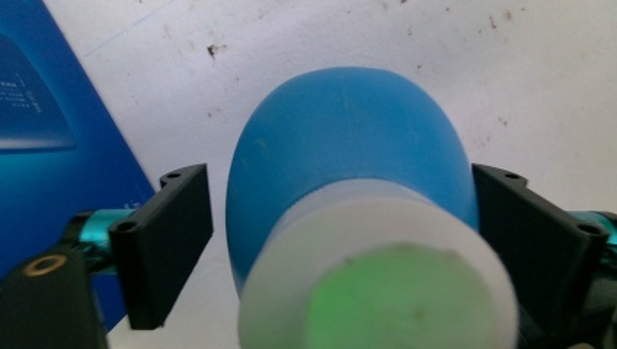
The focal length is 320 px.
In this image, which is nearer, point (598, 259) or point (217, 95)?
point (598, 259)

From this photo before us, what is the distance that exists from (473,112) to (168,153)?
0.709 feet

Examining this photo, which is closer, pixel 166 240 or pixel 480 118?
pixel 166 240

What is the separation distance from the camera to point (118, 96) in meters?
0.220

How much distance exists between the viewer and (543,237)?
0.249ft

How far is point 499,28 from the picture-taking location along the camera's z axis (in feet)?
0.676

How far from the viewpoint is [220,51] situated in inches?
8.42

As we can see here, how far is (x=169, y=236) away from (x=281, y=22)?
0.572 ft

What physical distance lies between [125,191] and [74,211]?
42mm

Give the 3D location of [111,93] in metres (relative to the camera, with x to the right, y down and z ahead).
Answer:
(-0.139, -0.057, 0.220)

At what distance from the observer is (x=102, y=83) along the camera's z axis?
0.219 metres

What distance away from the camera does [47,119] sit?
0.167 meters

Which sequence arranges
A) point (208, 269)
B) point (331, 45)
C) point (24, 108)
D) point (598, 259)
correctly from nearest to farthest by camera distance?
point (598, 259) < point (24, 108) < point (331, 45) < point (208, 269)

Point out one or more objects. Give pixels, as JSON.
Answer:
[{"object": "white cap", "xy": [377, 277]}]

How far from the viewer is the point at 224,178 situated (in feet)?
0.750

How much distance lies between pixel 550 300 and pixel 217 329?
23.8 cm

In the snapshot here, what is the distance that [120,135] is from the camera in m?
0.220

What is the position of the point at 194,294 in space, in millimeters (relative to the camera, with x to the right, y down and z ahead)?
(-89, 93, 244)
